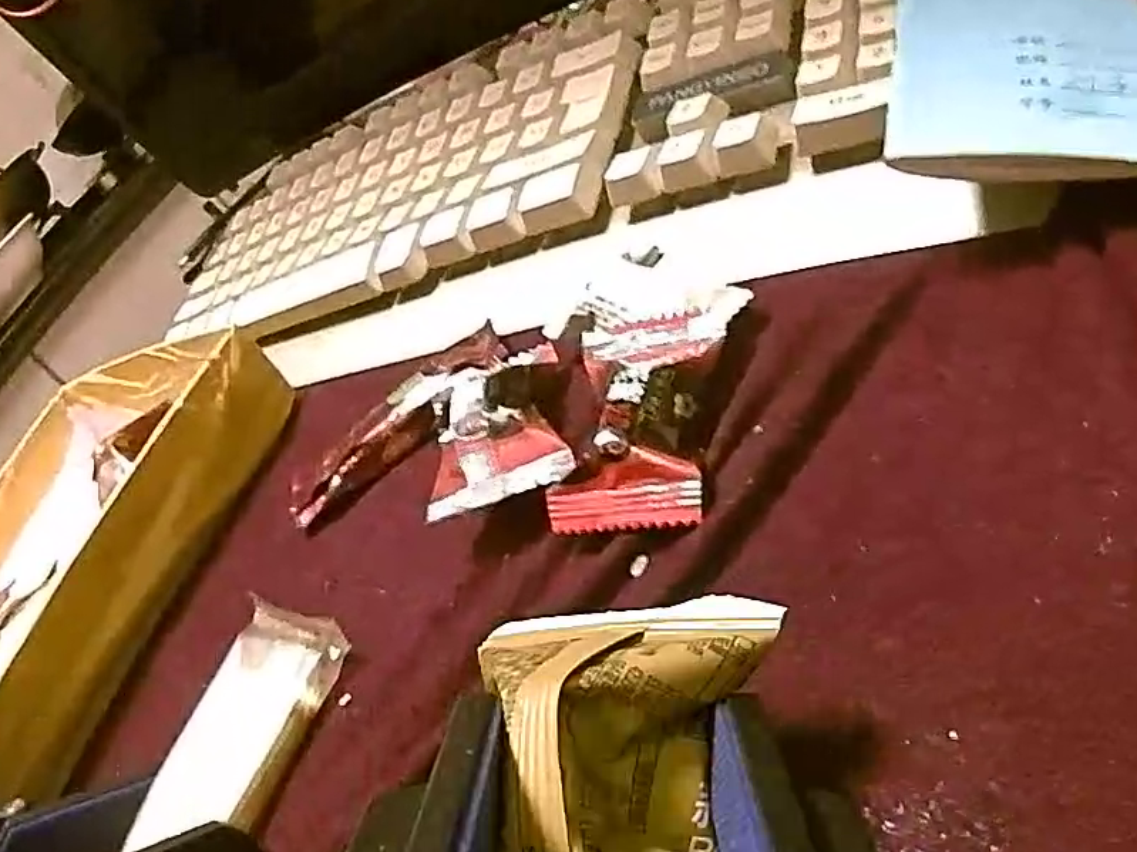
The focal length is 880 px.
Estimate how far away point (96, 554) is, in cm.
26.5
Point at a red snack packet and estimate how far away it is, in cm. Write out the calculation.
Pixel: (402, 423)
Edge pixels: (296, 521), (494, 333)
Size in the image = sqrt((494 - 296)^2 + (521 - 333)^2) = 273 px
True size ≈ 8.6 cm
Depth = focal length * true size / size in the image = 880 * 8.6 / 273 = 27.7 cm
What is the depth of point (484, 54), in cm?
36.5
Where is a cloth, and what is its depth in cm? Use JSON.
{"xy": [1042, 724], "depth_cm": 11.7}
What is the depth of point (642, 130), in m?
0.277
